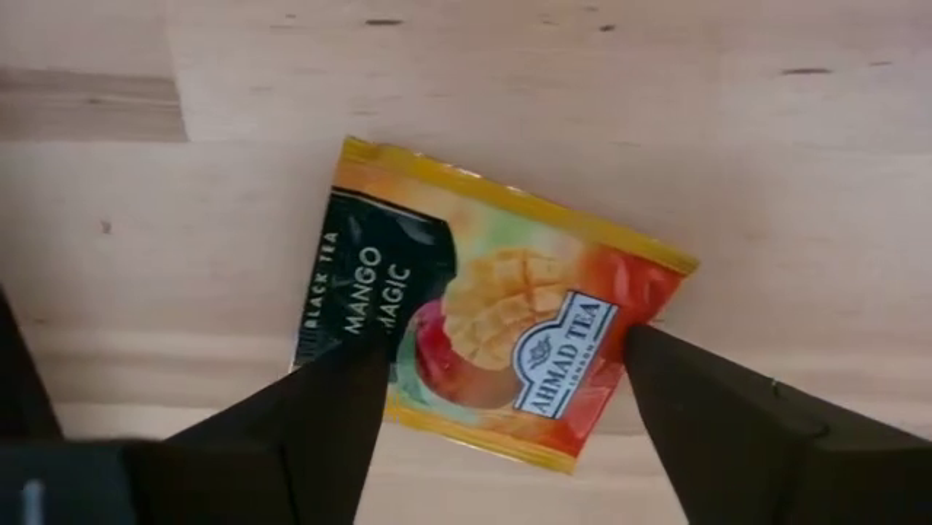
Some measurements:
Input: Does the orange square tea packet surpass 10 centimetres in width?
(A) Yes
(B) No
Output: B
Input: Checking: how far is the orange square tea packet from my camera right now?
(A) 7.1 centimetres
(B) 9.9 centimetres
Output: B
